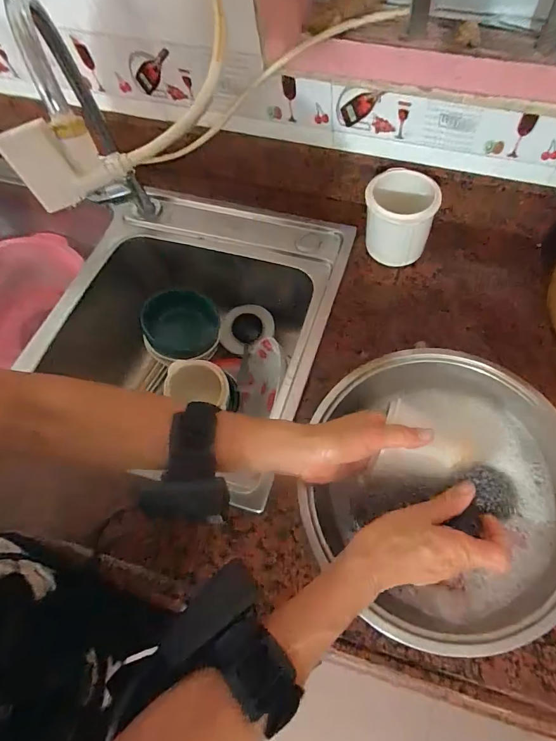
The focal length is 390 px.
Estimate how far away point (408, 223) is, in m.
0.49
